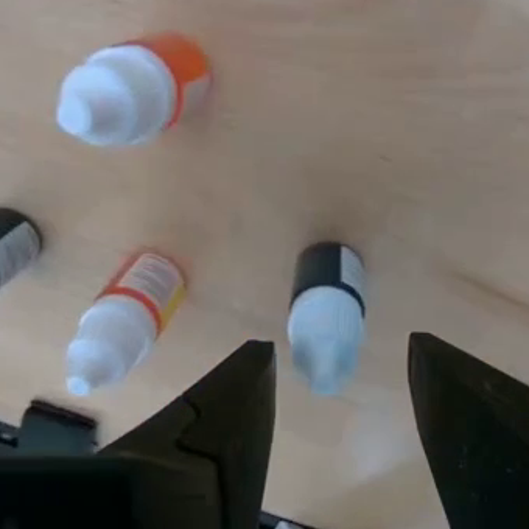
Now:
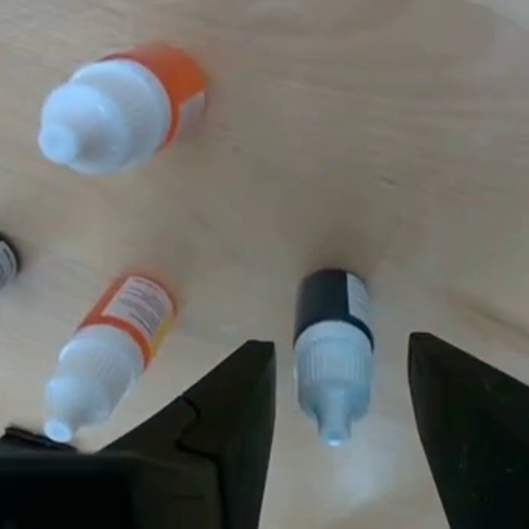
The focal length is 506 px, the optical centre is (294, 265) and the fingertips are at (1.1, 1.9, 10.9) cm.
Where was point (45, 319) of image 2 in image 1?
[65, 294]
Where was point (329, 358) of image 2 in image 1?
[319, 318]
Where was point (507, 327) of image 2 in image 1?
[498, 296]
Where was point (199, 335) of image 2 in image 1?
[207, 308]
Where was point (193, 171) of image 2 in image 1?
[198, 152]
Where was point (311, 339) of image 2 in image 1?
[305, 303]
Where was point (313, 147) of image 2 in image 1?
[309, 127]
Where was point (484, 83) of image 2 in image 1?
[471, 63]
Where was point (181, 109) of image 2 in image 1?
[185, 91]
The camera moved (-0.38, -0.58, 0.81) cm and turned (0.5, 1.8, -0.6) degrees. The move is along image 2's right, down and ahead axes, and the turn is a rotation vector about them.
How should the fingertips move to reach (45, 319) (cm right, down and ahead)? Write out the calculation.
Match in image 1: (65, 294)
Lens distortion: small
Without the rotation = (65, 294) rotated by (-0.5, -1.8, 0.6) degrees = (45, 296)
Disparity in y = 296 - 319 = -23 px
Pixels from centre = 296 - 265 = 31 px
Depth = (focal length × move down - pixels from centre × move ahead) / disparity = (506 × (-0.58) - 31 × 0.81) / (-23) = (-293.48 - 25.11) / (-23) = -318.59 / (-23) = 13.9 cm
Right of the camera = (x - centre x) × depth / focal length = (45 - 294) × 13.9 / 506 = -6.8 cm
Down from the camera = (y - centre y) × depth / focal length = (319 - 265) × 13.9 / 506 = 1.5 cm
Offset = (right, down, depth) - fingertips = (-6.8, 1.5, 13.9) - (1.1, 1.9, 10.9) = (-7.9, -0.4, 3.0) cm
Between the fingers? no
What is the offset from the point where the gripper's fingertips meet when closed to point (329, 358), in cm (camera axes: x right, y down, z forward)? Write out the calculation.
Match in image 1: (319, 318)
Lens distortion: small
Without the rotation = (319, 318) rotated by (-0.5, -1.8, 0.6) degrees = (303, 323)
Disparity in y = 323 - 358 = -35 px
Pixels from centre = 323 - 265 = 58 px
Depth = (focal length × move down - pixels from centre × move ahead) / disparity = (506 × (-0.58) - 58 × 0.81) / (-35) = (-293.48 - 46.98) / (-35) = -340.46 / (-35) = 9.7 cm
Right of the camera = (x - centre x) × depth / focal length = (329 - 294) × 9.7 / 506 = 0.7 cm
Down from the camera = (y - centre y) × depth / focal length = (358 - 265) × 9.7 / 506 = 1.8 cm
Offset = (right, down, depth) - fingertips = (0.7, 1.8, 9.7) - (1.1, 1.9, 10.9) = (-0.4, -0.1, -1.2) cm
Between the fingers? yes
